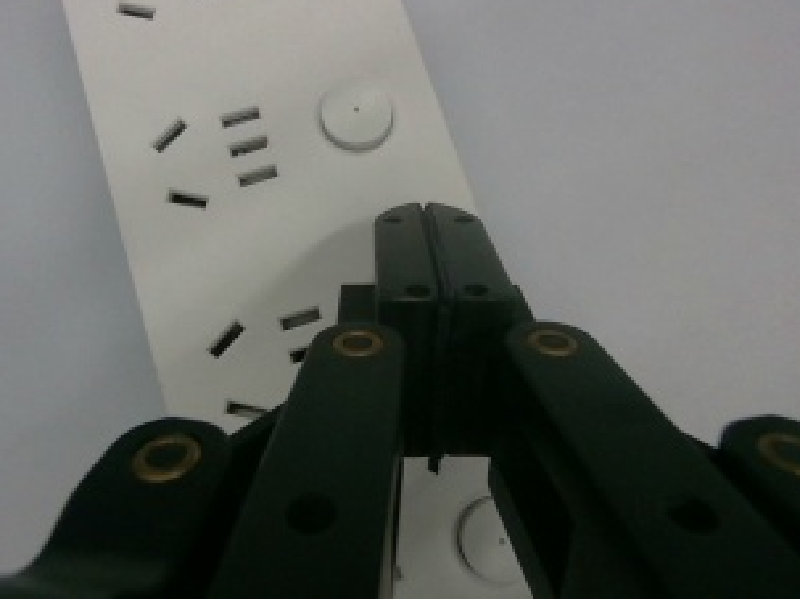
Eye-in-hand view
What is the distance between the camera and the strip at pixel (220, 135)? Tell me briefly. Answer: The strip at pixel (220, 135) sits about 4.6 in away.
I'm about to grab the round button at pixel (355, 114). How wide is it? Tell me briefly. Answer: Looks like 0.6 in.
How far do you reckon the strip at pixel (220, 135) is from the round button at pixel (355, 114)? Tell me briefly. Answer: That's roughly 1.1 in.
